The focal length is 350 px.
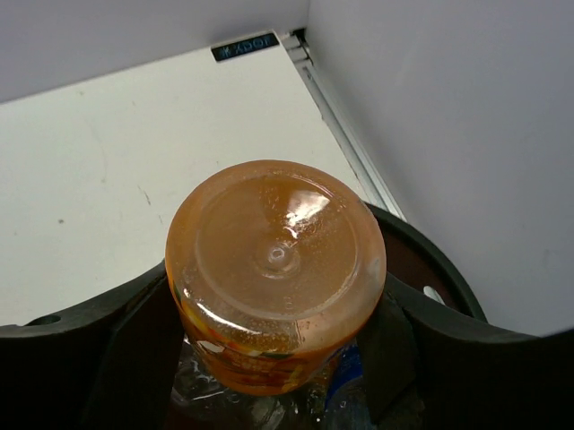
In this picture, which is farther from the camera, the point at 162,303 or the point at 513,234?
the point at 513,234

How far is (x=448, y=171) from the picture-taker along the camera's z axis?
1.314 feet

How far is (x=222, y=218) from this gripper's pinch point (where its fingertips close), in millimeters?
48

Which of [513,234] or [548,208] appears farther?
[513,234]

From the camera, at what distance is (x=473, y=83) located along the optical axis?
1.069 ft

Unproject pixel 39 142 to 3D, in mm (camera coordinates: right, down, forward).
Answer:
(-350, -109, 490)

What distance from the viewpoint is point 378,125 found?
502mm

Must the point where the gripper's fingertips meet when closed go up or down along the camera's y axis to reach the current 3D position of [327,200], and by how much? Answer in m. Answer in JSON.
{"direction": "up", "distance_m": 0.023}

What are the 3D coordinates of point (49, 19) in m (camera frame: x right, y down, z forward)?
(-0.301, -0.255, 0.440)

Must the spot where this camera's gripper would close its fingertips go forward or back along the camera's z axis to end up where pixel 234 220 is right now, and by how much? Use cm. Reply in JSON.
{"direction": "back", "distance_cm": 4.2}

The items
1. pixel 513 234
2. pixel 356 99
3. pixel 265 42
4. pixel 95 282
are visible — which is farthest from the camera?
pixel 265 42

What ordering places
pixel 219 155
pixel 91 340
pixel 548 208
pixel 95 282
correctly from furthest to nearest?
1. pixel 219 155
2. pixel 95 282
3. pixel 548 208
4. pixel 91 340

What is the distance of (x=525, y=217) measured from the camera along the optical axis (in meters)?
0.326

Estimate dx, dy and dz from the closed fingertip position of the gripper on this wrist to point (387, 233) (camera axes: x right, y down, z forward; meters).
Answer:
(0.065, -0.009, 0.055)

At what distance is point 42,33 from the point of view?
17.77 inches

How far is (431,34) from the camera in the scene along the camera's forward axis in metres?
0.352

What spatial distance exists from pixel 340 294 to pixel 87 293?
419 mm

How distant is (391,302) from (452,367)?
0.115 ft

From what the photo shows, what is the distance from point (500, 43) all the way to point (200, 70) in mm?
419

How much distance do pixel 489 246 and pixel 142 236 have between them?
413mm

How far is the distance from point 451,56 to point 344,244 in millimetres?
320

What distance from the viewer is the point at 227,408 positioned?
0.206 m

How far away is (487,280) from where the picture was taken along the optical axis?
405mm

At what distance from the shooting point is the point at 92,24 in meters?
0.466

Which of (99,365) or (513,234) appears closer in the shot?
(99,365)

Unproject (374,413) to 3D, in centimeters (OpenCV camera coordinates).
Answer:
(2.6, 5.8, 10.5)

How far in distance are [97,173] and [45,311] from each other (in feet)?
0.612
